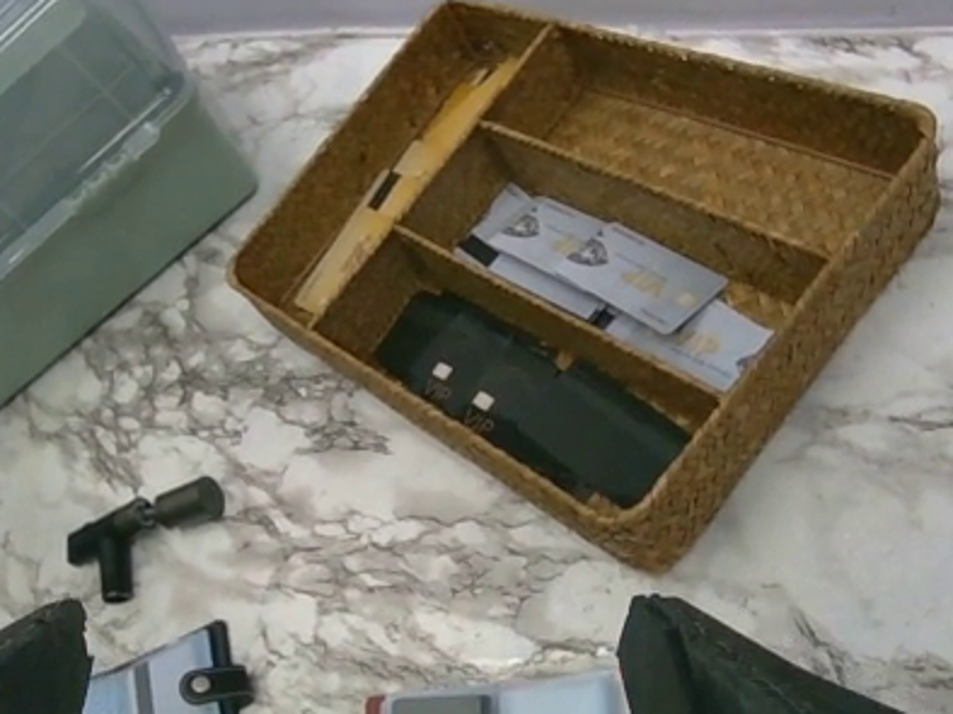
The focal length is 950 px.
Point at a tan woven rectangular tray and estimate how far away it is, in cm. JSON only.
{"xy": [792, 182], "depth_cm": 53.3}
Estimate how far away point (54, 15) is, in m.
0.59
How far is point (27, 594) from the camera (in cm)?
70.5
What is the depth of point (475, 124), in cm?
58.2
